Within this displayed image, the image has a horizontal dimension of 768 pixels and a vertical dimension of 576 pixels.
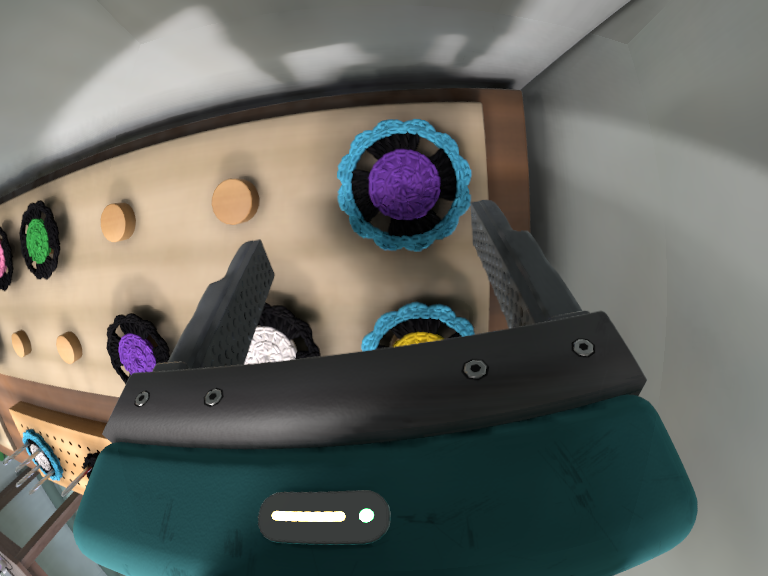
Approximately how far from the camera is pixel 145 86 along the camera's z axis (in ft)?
0.470

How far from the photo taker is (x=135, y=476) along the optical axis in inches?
1.93

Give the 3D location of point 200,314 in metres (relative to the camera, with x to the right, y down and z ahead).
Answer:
(-0.062, 0.009, 0.111)

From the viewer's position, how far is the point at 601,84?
124mm

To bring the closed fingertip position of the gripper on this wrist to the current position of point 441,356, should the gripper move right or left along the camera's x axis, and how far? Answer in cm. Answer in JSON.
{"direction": "right", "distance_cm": 1.8}

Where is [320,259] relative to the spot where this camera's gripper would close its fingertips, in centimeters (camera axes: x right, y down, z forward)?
(-3.1, 0.3, 6.4)

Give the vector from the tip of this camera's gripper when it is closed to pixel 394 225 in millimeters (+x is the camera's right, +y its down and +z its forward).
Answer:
(13, -13, 40)

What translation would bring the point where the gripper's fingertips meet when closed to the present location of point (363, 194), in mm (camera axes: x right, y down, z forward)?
(-4, -30, 38)

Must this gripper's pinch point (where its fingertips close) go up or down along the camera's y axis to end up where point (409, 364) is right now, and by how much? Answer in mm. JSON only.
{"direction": "down", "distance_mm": 34}

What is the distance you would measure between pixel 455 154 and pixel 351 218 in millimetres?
66

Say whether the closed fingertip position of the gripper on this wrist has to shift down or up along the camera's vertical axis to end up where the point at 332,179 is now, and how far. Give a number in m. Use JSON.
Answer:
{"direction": "up", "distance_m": 0.043}

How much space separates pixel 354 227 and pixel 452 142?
71 mm

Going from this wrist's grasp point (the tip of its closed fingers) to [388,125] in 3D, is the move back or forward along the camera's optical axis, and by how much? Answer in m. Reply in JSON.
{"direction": "forward", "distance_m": 0.027}

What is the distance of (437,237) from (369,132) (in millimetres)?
68

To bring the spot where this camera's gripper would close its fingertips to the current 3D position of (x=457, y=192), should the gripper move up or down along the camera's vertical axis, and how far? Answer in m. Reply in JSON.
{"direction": "up", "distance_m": 0.031}

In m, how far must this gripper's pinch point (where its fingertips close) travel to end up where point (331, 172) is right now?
0.073

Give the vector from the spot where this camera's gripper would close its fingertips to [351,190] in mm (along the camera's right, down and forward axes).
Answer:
(-10, -32, 37)

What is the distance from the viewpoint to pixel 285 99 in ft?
0.735

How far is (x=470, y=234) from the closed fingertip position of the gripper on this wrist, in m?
0.082

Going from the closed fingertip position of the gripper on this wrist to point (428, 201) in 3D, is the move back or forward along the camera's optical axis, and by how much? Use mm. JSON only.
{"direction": "forward", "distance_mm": 36}
